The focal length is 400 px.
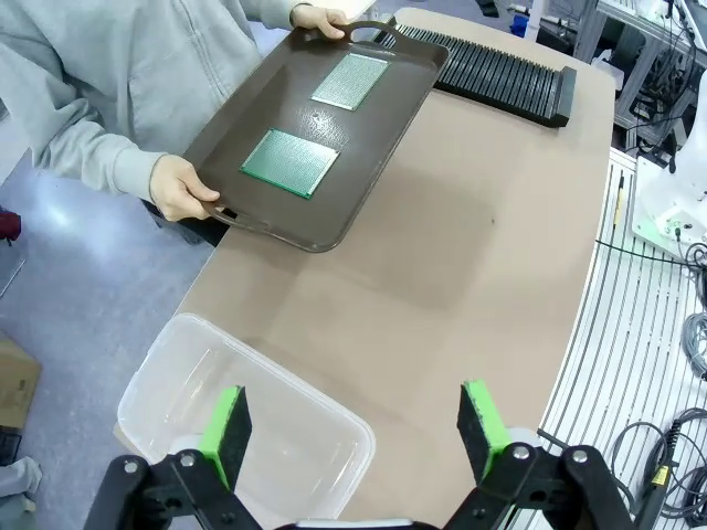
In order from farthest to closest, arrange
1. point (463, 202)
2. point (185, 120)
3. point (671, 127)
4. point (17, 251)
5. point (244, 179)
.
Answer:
1. point (17, 251)
2. point (671, 127)
3. point (463, 202)
4. point (185, 120)
5. point (244, 179)

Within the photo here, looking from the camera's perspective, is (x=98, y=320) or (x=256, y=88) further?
(x=98, y=320)

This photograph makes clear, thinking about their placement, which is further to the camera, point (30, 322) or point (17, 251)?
point (17, 251)

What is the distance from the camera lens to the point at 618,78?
1602mm

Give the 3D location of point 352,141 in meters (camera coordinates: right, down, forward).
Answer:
(-0.001, -0.170, 0.508)

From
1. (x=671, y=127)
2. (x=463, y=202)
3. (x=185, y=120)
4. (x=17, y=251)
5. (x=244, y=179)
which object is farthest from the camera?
(x=17, y=251)

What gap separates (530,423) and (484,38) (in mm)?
839

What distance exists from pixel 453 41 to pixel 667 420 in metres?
0.955

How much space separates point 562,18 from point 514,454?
10.215 feet

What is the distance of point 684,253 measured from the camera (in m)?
0.695

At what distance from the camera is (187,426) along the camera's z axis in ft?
1.801

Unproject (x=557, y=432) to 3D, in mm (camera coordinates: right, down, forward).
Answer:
(367, 291, 615)

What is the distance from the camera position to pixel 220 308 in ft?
2.028

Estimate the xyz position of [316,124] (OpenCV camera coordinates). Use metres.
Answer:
(-0.052, -0.204, 0.529)

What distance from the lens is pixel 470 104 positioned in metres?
0.741

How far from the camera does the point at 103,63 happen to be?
435 millimetres

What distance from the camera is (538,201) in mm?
647

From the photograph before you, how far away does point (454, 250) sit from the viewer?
624mm

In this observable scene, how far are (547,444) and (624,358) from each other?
244mm

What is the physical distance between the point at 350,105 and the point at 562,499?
1.774 feet

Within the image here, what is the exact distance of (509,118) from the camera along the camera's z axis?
2.364 feet

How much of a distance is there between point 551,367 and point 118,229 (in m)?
1.895

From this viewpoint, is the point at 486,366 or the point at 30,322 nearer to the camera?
the point at 486,366
